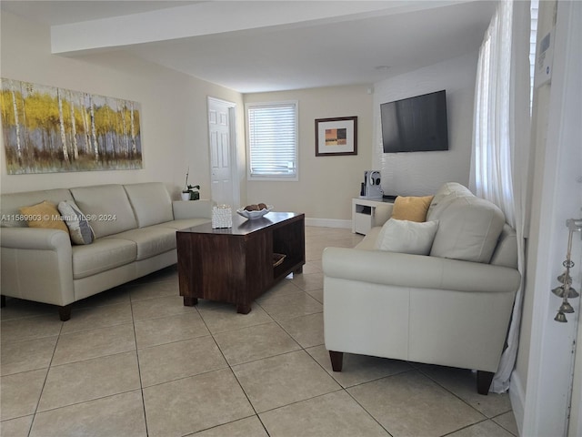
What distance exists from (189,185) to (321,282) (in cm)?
268

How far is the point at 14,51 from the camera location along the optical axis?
126 inches

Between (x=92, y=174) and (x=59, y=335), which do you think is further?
(x=92, y=174)

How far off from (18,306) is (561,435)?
3.59 meters

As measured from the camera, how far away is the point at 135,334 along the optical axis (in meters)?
2.60

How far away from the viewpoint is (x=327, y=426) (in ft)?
5.50

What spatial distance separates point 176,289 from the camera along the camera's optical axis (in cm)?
350

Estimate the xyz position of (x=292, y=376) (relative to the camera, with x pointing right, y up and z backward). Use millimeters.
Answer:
(7, -839, -2072)

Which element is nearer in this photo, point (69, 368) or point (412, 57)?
point (69, 368)

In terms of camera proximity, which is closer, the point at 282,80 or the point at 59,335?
the point at 59,335

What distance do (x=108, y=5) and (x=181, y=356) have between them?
2.72 metres

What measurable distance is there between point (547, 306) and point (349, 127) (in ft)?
17.2

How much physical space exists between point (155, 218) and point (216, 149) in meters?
2.24

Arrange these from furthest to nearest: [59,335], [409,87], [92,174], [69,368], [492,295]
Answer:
[409,87]
[92,174]
[59,335]
[69,368]
[492,295]

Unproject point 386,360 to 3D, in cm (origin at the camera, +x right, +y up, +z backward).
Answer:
(55, -81, -224)

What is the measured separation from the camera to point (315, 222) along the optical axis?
6.78 m

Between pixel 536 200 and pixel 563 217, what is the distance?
34 centimetres

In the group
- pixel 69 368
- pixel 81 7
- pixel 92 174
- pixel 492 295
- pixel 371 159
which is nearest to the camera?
pixel 492 295

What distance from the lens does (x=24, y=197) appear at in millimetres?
3107

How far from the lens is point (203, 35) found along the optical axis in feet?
10.3

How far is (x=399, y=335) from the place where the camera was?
6.28ft

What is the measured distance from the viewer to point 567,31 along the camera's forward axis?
1.23 meters

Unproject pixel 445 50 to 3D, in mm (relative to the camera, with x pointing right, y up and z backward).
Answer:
(1700, 1851, -4301)
